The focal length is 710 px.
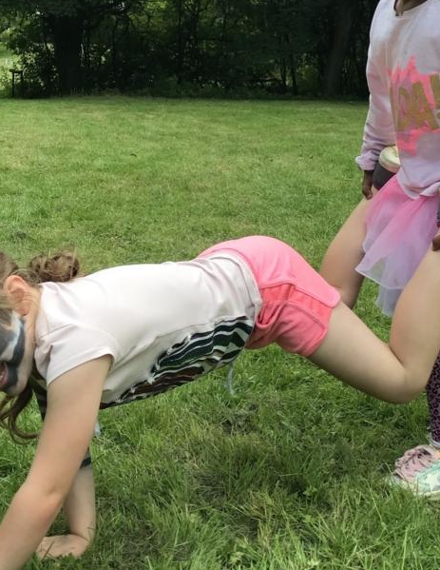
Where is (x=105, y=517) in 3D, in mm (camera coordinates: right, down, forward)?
(-331, 674, 2138)

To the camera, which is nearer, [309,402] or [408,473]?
[408,473]

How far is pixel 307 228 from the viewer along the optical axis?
5057mm

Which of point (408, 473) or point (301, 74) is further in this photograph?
point (301, 74)

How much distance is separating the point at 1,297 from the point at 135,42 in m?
18.5

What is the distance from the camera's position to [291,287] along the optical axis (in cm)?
194

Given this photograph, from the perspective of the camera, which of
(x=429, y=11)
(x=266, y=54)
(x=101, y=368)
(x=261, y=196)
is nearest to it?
(x=101, y=368)

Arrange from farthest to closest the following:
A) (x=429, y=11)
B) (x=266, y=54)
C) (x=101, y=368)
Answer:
(x=266, y=54) → (x=429, y=11) → (x=101, y=368)

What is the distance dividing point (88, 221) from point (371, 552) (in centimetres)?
364

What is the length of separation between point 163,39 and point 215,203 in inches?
578

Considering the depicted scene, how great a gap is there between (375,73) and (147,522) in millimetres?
1581

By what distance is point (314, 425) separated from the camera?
2645mm

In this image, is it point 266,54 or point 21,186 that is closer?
point 21,186

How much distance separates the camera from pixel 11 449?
8.09 feet

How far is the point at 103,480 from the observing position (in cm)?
231

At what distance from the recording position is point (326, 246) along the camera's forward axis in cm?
462

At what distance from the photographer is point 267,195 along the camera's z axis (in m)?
6.07

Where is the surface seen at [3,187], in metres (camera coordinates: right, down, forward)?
(-1.84, -0.82, 6.07)

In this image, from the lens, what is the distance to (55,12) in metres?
16.3

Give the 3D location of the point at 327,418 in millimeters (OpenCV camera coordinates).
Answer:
(402, 495, 2685)

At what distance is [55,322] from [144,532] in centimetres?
80

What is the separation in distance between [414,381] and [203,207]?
12.2 feet

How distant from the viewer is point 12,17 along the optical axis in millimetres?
16804
